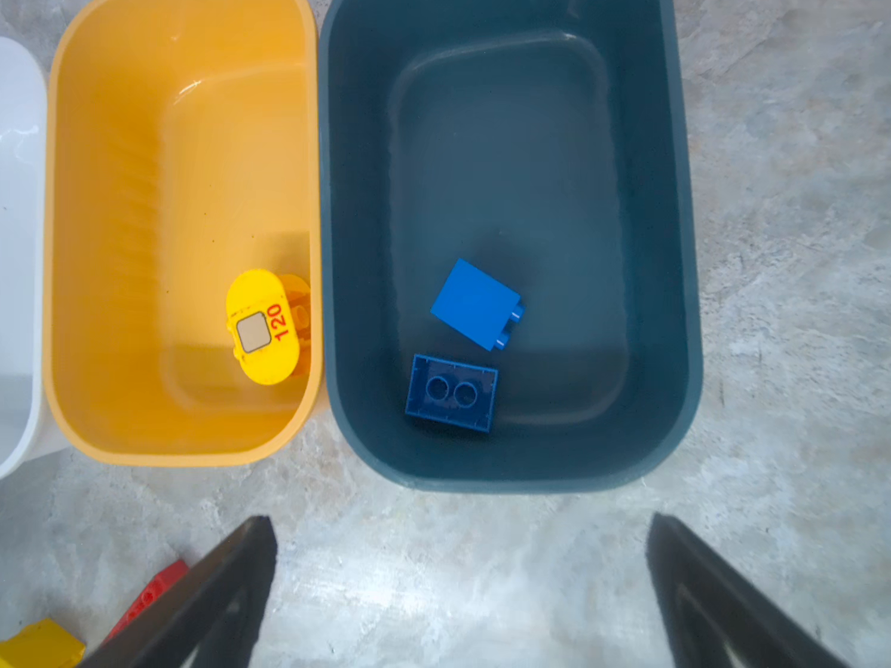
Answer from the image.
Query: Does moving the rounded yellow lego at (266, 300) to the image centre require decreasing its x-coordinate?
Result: no
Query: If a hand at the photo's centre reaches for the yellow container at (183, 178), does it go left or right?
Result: left
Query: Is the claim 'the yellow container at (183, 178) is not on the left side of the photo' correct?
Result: no
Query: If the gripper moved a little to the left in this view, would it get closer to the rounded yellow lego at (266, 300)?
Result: yes
